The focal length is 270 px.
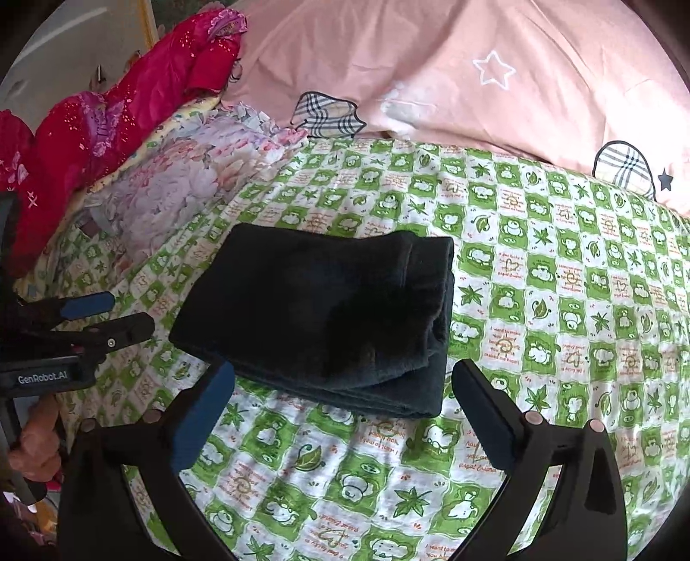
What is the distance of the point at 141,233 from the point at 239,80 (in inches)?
15.13

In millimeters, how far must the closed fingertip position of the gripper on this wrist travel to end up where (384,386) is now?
49

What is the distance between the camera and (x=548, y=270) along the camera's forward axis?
0.741ft

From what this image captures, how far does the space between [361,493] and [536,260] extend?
28.1 cm

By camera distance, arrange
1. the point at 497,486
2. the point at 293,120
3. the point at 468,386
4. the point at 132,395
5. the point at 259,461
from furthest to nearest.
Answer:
1. the point at 293,120
2. the point at 132,395
3. the point at 259,461
4. the point at 497,486
5. the point at 468,386

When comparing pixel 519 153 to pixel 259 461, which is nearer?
pixel 259 461

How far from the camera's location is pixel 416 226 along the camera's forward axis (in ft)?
0.944

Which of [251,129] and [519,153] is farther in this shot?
[251,129]

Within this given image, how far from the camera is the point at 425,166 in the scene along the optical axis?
13.12 inches

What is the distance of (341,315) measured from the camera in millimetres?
188

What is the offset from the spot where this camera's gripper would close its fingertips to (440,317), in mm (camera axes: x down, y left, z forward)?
(-14, -64, 36)

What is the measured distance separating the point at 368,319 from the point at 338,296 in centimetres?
3.4

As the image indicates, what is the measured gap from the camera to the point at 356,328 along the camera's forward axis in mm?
172

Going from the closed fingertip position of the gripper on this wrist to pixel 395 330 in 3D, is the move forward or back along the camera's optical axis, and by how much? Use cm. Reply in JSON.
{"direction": "forward", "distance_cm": 2.4}

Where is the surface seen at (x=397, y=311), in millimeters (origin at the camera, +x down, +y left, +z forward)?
(18, -36, 169)

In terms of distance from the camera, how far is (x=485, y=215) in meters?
0.275

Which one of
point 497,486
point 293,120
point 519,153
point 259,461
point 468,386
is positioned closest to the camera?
point 468,386

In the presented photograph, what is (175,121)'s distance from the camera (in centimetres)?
43.8

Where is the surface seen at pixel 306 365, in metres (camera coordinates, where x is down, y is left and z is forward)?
(0.054, 0.024, 0.170)

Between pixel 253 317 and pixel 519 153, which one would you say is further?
pixel 519 153

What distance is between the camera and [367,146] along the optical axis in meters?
0.402

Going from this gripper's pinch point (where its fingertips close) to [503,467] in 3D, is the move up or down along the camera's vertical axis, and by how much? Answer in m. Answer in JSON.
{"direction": "down", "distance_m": 0.023}

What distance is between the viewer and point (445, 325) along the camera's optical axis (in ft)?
0.546

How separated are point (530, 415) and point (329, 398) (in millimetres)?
145

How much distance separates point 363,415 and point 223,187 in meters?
0.430

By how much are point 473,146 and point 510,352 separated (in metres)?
0.305

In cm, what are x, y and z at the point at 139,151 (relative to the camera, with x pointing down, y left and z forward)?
(-28.8, 43.8, 39.4)
